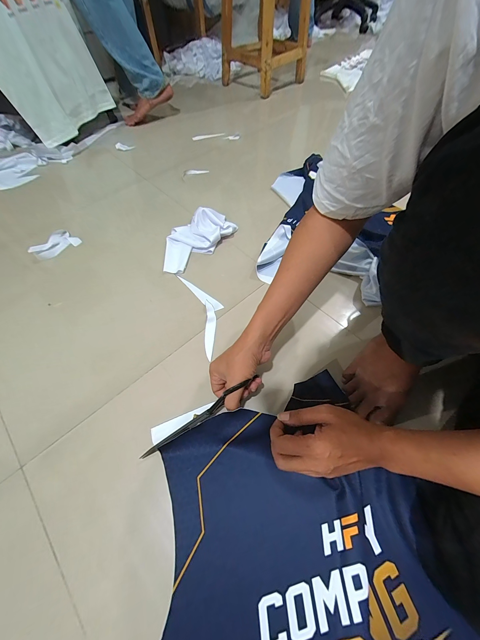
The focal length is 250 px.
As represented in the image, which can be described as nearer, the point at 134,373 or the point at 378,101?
the point at 378,101

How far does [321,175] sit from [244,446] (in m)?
0.432

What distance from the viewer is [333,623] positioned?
308 mm

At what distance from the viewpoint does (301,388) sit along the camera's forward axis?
0.455 metres

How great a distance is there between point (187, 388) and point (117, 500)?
0.193m

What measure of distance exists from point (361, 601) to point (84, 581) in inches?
14.19

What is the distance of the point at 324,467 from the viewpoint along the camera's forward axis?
316 millimetres

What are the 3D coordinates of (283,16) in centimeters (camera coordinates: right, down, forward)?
(30.0, -210.9, 173.1)

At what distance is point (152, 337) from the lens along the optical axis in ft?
1.762

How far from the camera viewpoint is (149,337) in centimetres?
53.6

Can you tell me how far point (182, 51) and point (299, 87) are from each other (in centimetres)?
74.4

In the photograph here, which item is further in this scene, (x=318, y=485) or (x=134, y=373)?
(x=134, y=373)

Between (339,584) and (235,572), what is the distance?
0.448 feet

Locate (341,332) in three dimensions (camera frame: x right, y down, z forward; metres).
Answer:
(0.217, 0.027, 0.531)

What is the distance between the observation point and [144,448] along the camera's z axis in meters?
0.413

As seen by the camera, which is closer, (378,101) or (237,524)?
(378,101)

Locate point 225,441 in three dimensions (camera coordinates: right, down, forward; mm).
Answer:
(-25, 199, 410)

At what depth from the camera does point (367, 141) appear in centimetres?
26.9

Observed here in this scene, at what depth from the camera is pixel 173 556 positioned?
0.345m

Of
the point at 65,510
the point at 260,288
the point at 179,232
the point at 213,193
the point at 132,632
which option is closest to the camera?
the point at 132,632

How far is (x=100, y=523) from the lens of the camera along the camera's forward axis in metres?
0.366

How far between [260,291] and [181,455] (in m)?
0.370

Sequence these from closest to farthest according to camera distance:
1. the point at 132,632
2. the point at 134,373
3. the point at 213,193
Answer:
1. the point at 132,632
2. the point at 134,373
3. the point at 213,193
